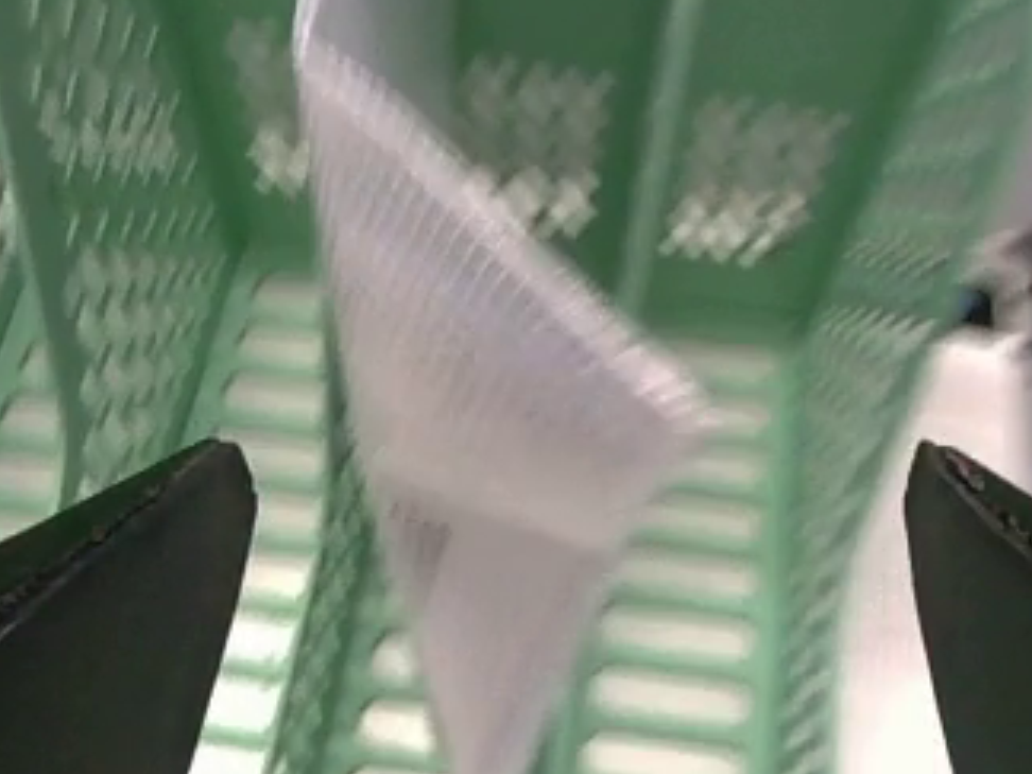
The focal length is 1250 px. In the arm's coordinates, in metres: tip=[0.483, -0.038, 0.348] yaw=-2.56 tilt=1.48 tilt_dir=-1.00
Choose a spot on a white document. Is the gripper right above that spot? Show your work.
White document: pixel (469, 351)
Spot straight below the gripper: (526, 762)
Error right in the picture ~ -0.014 m
Error up in the picture ~ 0.025 m
Picture right, in the arm's axes = (cos(yaw), sin(yaw)) = (cos(-2.56), sin(-2.56)) = (-0.836, -0.549)
Picture up, in the arm's axes = (-sin(yaw), cos(yaw)) = (0.549, -0.836)
Move = error right * picture right + error up * picture up = -0.014 * (-0.836, -0.549) + 0.025 * (0.549, -0.836) = (0.025, -0.013) m
Target = tip + move = (0.483, -0.038) + (0.025, -0.013) = (0.508, -0.051) m
Length of the move = sqrt(0.025**2 + (-0.013)**2) = 0.028 m
Lined up (within 0.02 m)? 0.028 >= 0.02, so no
